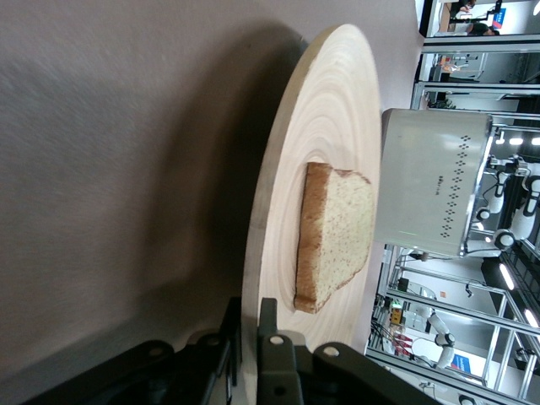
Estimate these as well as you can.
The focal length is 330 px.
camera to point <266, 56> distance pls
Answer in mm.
It's about 191 millimetres away.
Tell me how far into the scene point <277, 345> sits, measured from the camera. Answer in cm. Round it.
12 centimetres, roughly.
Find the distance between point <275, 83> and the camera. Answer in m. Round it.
Roughly 0.21 metres from the viewpoint.
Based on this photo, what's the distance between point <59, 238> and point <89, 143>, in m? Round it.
Straight line: 0.03 metres.
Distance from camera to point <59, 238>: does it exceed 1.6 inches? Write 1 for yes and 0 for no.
1
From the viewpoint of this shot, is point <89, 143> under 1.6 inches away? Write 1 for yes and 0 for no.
0
